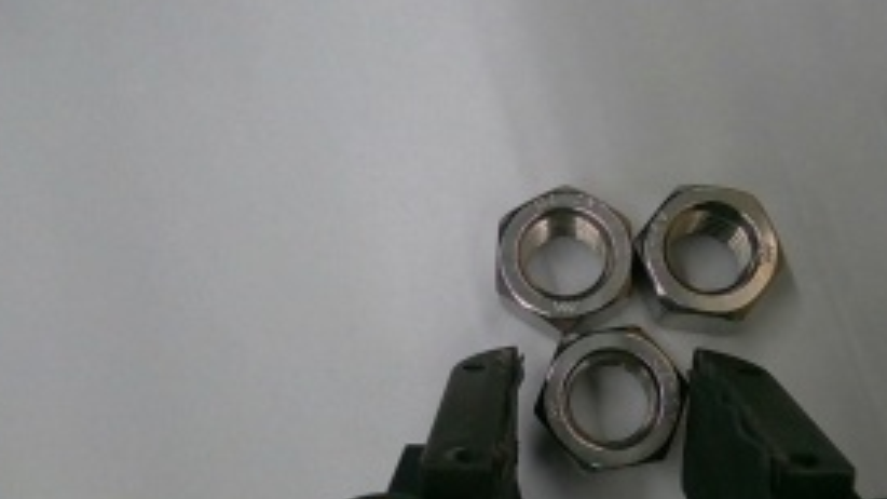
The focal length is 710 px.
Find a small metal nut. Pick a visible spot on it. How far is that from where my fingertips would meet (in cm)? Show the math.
Where the fingertips would meet: pixel (588, 394), depth: about 11.2 cm
Small metal nut: pixel (616, 345), depth: about 11.2 cm
Forward = object depth - fingertip depth = 11.2 - 11.2 = 0.0 cm
Right of the fingertips: about 0.4 cm
Down from the fingertips: about -0.8 cm
Total distance = sqrt(forward^2 + right^2 + down^2) = sqrt(0.0^2 + 0.4^2 + (-0.8)^2) = 0.9 cm
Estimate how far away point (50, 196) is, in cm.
12.9
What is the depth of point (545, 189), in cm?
12.5
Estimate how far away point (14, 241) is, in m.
0.127
